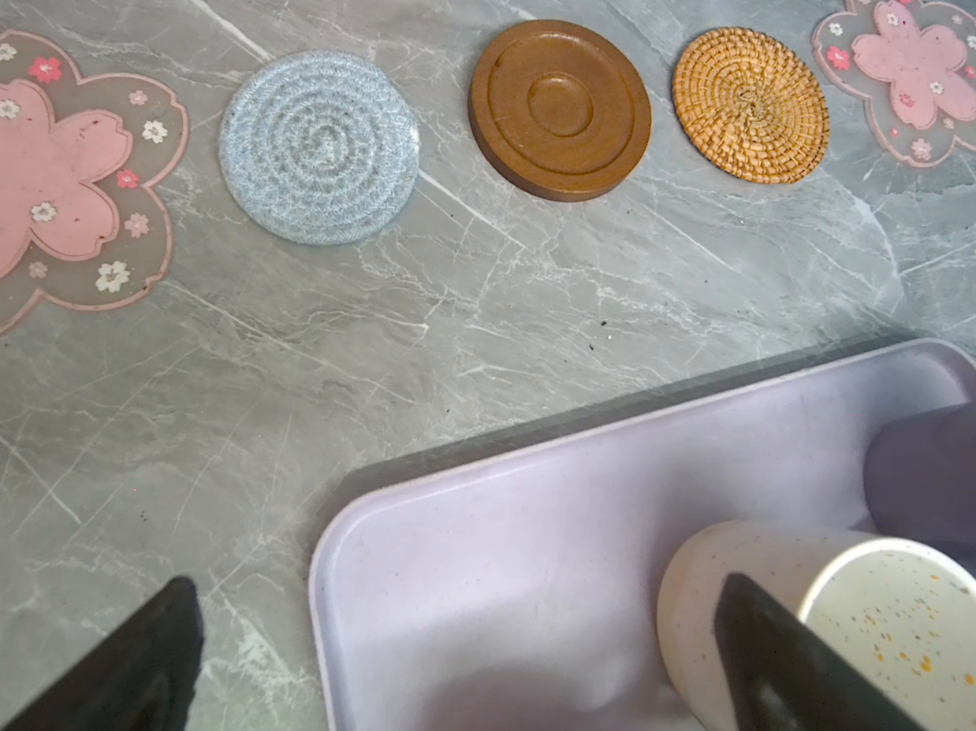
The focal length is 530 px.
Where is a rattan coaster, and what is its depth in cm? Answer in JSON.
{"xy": [750, 102], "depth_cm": 34.0}
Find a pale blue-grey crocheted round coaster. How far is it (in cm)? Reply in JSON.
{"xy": [318, 128], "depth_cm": 28.4}
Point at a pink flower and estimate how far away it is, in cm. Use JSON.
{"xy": [907, 56], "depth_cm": 38.0}
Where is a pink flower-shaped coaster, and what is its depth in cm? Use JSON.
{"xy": [3, 181], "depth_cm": 25.6}
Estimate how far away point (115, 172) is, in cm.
26.5
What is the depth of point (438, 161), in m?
0.30
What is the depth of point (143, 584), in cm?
22.3
